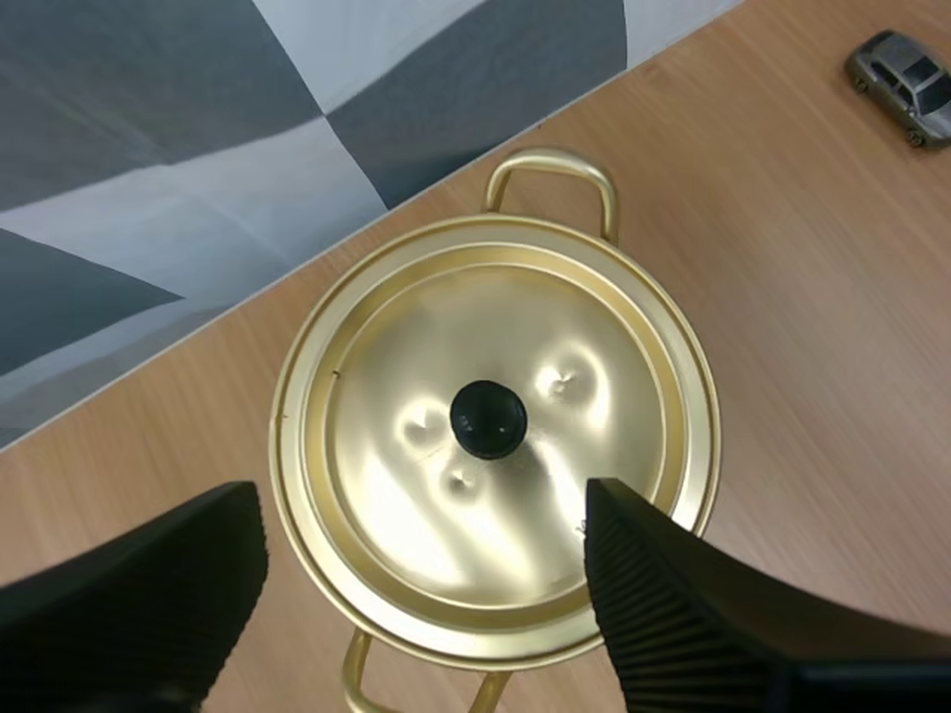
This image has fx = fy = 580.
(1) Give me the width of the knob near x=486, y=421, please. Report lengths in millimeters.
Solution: I'd put it at 26 millimeters.
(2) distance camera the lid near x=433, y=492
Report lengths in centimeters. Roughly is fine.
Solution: 22 centimeters from the camera.
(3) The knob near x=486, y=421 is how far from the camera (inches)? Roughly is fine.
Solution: Looks like 8 inches.
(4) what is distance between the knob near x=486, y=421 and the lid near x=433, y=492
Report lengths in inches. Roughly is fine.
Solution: Roughly 2 inches.
